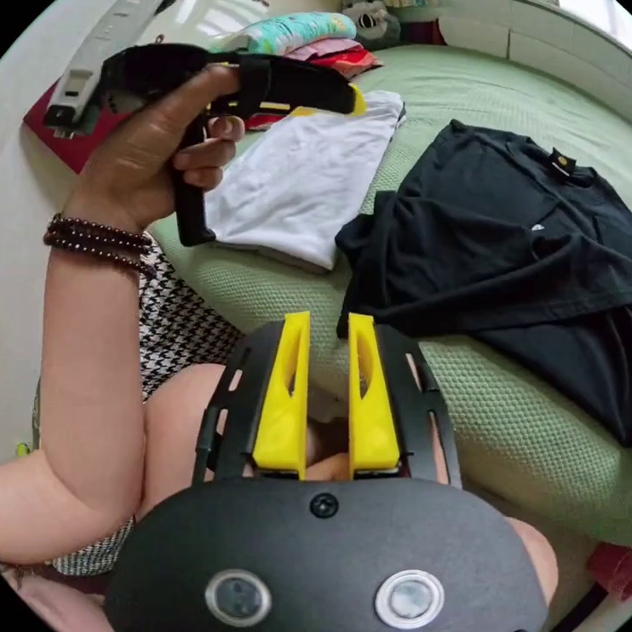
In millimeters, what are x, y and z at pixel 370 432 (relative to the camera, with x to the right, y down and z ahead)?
(16, 35, 66)

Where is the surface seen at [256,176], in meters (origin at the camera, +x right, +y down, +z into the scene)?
(-0.113, -0.260, 0.399)

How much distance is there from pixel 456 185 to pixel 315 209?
230mm

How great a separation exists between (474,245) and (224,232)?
40.2cm

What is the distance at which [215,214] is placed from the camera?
15.94 inches

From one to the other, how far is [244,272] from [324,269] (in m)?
0.147

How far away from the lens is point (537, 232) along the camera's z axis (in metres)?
0.234

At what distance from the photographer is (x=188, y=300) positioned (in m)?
0.599

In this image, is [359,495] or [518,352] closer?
[359,495]

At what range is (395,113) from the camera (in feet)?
1.120

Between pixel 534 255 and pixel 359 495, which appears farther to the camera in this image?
pixel 534 255

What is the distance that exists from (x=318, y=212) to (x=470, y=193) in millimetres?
242

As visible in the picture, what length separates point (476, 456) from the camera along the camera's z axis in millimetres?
202

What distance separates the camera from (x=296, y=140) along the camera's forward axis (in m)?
0.402

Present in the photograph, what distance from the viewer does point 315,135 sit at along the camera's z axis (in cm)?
39.3

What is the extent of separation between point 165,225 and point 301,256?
431mm

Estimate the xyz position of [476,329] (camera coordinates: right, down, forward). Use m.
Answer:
(0.183, 0.014, 0.234)

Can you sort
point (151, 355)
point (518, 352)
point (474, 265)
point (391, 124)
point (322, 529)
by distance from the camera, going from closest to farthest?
point (322, 529) → point (518, 352) → point (474, 265) → point (391, 124) → point (151, 355)

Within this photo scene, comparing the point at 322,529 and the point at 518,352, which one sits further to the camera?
the point at 518,352

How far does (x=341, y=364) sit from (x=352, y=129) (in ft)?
1.366

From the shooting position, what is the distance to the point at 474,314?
23.9 cm

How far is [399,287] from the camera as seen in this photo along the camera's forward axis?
28.8cm

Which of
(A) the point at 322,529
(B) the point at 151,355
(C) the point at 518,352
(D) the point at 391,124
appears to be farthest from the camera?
(B) the point at 151,355
